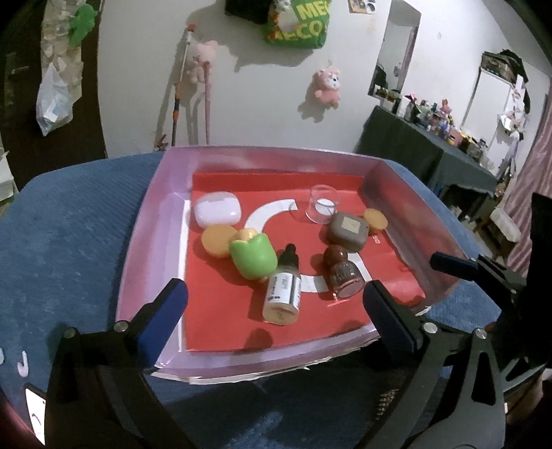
depth order the surface at column 298, row 43 vs the surface at column 225, row 147 - farther	The surface at column 298, row 43
depth order the surface at column 286, row 222 vs the surface at column 224, row 372 - farther	The surface at column 286, row 222
depth order the surface at column 401, row 193 vs the surface at column 124, row 149 - farther	The surface at column 124, row 149
distance camera to the surface at column 438, row 155	80 cm
